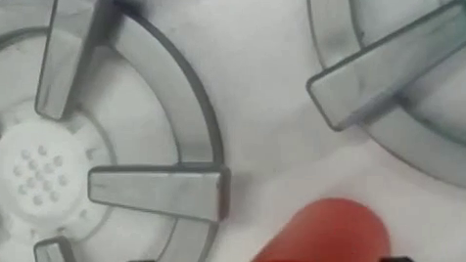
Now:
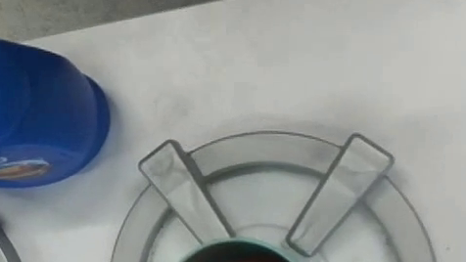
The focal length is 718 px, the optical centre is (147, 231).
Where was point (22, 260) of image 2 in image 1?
[178, 47]
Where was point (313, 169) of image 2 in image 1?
out of view
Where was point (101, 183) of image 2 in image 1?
out of view
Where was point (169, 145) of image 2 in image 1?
out of view
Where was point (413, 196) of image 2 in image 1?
out of view
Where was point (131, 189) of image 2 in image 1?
out of view
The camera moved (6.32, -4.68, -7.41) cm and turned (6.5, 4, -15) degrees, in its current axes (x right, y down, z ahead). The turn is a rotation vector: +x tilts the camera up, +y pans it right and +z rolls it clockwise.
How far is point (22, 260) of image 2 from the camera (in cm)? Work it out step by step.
Same point in image 1: (178, 47)
Lens distortion: small
Without the rotation = (178, 47) rotated by (-6.5, -4, 15) degrees = (163, 139)
Shift in x = 163 - 22 = 141 px
Pixels from centre = 163 - 147 = 16 px
Depth = (focal length × move right - pixels from centre × move ahead) / shift = (718 × 6.32 - 16 × (-7.41)) / 141 = (4537.76 - (-118.56)) / 141 = 4656.32 / 141 = 33.0 cm
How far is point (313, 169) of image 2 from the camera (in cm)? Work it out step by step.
Same point in image 1: out of view, so can't triangulate
Depth ≈ 29.0 cm
